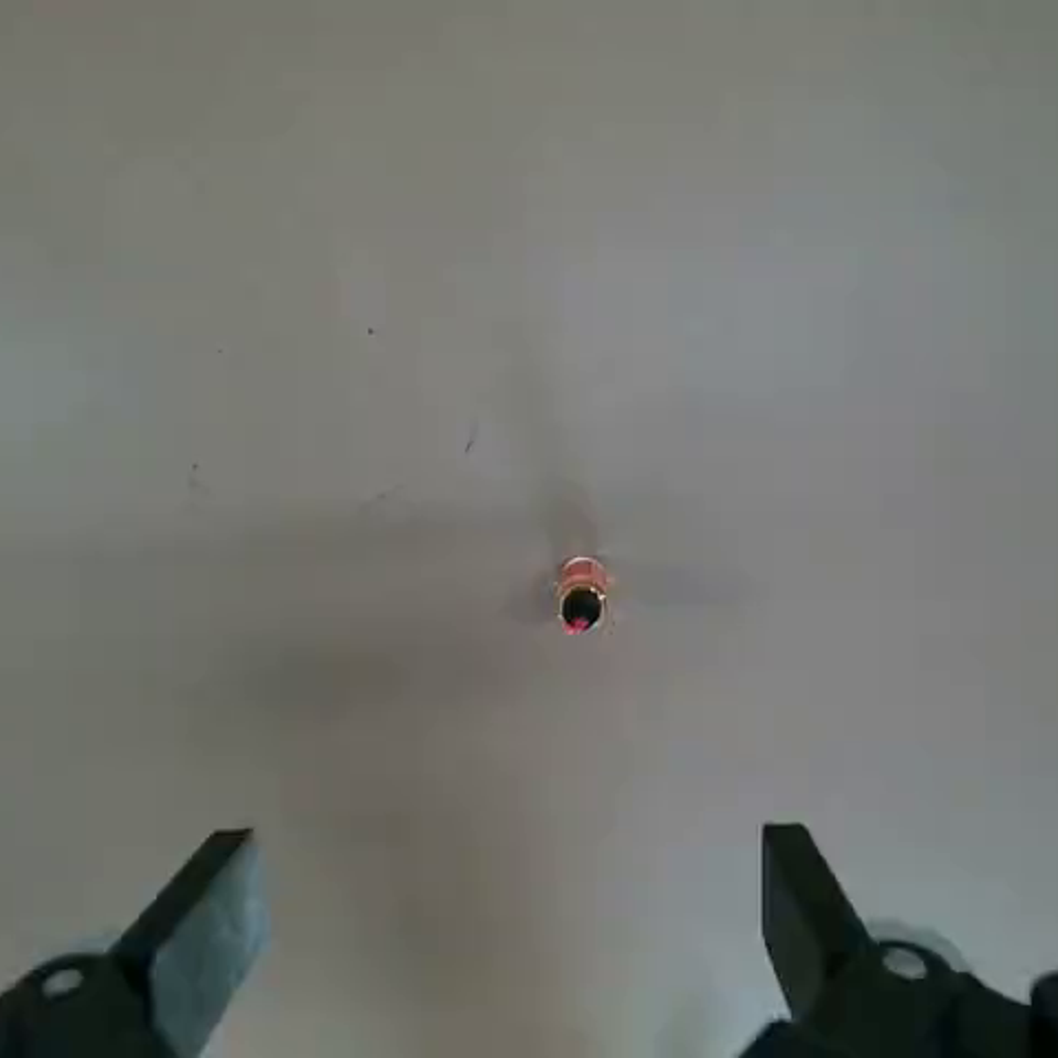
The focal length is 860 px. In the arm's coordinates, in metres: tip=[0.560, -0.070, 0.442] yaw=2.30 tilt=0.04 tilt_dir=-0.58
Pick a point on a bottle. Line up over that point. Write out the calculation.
Bottle: at (583, 598)
Spot straight below the gripper: (579, 531)
Gap right in the picture ≈ 0.003 m
Gap up in the picture ≈ -0.035 m
Picture right, in the arm's axes = (cos(yaw), sin(yaw)) = (cos(2.30), sin(2.30)) = (-0.666, 0.746)
Picture up, in the arm's axes = (-sin(yaw), cos(yaw)) = (-0.746, -0.666)
Move = gap right × picture right + gap up × picture up = 0.003 × (-0.666, 0.746) + (-0.035) × (-0.746, -0.666) = (0.024, 0.026) m
Target = tip + move = (0.560, -0.070) + (0.024, 0.026) = (0.584, -0.044) m
Length of the move = √(0.024² + 0.026²) = 0.035 m
Lined up before the move (within 0.02 m)? 0.035 ≥ 0.02, so no
